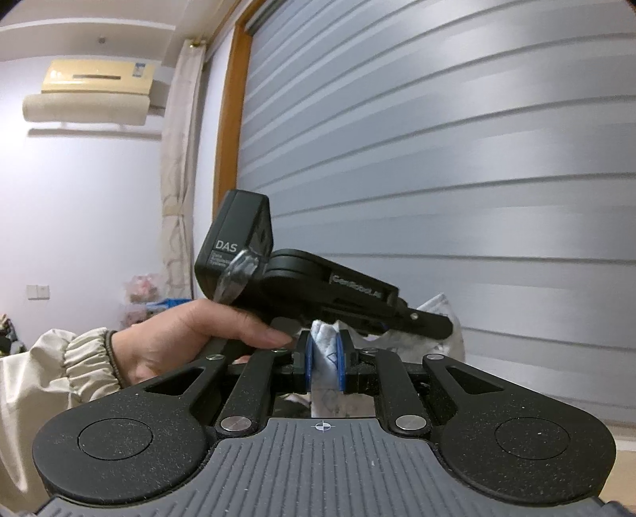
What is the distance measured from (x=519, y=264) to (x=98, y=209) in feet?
6.216

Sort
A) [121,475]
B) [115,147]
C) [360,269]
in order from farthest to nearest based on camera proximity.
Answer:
[115,147] → [360,269] → [121,475]

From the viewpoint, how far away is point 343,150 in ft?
2.191

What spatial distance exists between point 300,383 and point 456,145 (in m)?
0.487

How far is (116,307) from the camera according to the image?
138.7 centimetres

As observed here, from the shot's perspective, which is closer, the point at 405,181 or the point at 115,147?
the point at 405,181

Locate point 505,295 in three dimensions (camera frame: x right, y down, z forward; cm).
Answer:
(27.5, 5.1, 39.1)

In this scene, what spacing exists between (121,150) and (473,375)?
1.995m

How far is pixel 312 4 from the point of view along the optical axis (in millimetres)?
756

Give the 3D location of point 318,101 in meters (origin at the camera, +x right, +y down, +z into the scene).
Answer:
(-0.015, -0.438, 0.733)

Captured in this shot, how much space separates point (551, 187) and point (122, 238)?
186.7 cm

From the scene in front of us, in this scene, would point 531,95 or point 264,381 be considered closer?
point 264,381

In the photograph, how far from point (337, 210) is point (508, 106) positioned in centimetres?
43.9

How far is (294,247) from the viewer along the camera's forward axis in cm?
82.9

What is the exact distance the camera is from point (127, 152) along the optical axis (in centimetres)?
144.6

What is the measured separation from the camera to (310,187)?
77.0cm

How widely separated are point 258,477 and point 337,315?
15.8 cm

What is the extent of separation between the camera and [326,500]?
0.120ft

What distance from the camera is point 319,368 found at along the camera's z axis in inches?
4.49

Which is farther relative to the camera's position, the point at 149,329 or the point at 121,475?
the point at 149,329

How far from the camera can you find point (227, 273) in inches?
7.60

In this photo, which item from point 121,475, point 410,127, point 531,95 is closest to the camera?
point 121,475

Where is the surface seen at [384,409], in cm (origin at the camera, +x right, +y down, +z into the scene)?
(1.4, 3.4, 6.2)
